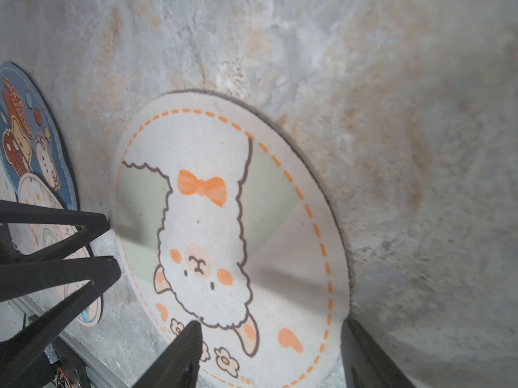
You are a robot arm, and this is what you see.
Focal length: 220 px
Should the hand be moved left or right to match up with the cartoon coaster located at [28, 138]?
left
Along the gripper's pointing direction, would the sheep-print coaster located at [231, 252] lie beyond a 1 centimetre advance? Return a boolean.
true
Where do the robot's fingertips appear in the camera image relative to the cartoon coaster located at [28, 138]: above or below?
below
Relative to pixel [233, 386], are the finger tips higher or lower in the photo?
higher
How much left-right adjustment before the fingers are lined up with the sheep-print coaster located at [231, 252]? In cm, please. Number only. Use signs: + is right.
-2.3
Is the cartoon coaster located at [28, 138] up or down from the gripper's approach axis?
up
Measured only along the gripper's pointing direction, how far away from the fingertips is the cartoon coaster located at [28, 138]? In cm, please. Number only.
16.4
